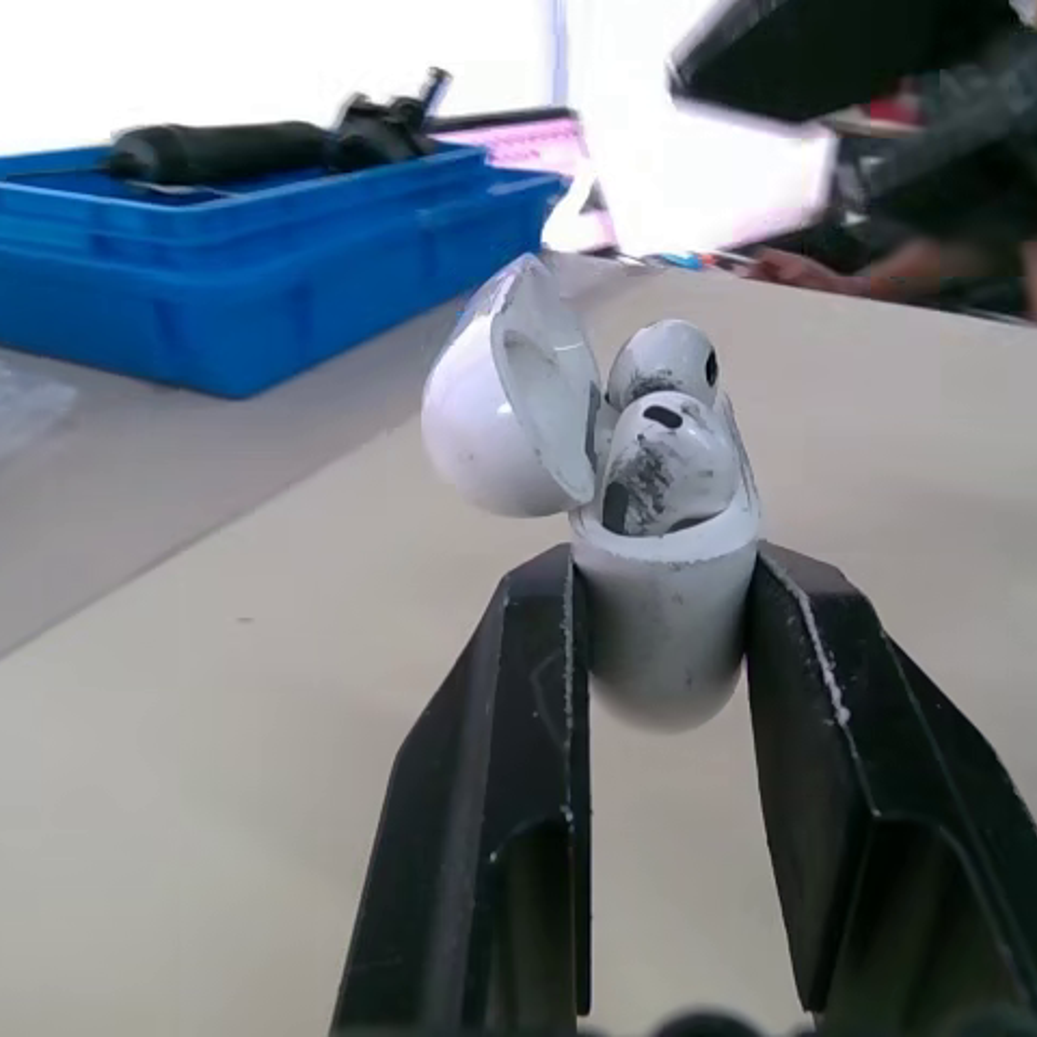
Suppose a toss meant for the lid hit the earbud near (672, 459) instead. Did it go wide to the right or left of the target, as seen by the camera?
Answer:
right
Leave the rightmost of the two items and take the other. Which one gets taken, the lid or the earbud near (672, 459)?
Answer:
the lid
